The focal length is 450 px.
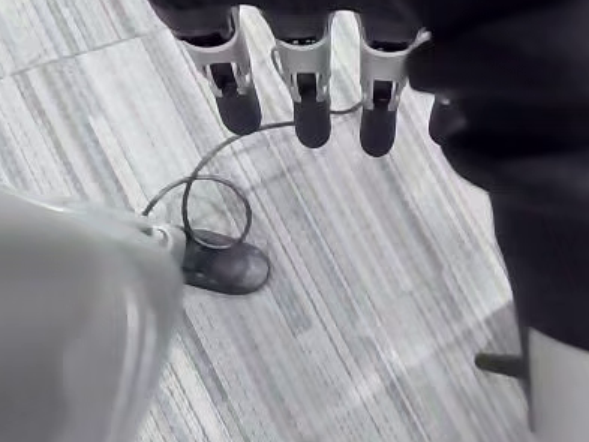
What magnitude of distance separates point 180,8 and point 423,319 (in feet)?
2.047

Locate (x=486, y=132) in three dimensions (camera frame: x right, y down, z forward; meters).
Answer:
(0.028, -0.013, 0.062)

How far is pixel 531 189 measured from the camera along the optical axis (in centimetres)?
5.9

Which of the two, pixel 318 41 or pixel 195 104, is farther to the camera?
pixel 195 104

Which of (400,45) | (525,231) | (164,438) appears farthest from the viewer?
(164,438)

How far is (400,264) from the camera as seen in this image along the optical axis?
654 millimetres

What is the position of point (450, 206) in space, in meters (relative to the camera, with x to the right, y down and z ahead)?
(0.240, -0.021, 0.668)

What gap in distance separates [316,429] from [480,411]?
0.240 meters

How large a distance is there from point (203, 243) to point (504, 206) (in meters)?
0.575

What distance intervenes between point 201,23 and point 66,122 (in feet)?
1.919

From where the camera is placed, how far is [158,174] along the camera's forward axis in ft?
2.058

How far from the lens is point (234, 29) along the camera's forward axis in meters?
0.117

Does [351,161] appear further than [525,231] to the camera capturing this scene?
Yes

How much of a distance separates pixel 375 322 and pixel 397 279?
0.069m

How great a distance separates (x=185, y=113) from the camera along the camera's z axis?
0.636 m

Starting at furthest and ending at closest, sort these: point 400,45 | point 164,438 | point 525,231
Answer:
point 164,438
point 400,45
point 525,231

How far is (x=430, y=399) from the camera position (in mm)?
644

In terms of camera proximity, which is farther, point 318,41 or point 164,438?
point 164,438

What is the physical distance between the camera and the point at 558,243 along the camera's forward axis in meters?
0.062

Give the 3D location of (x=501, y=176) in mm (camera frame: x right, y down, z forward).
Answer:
(30, -6, 62)

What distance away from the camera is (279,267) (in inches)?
25.07

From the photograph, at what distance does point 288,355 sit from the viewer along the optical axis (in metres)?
0.630

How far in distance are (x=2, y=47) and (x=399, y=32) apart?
661 mm
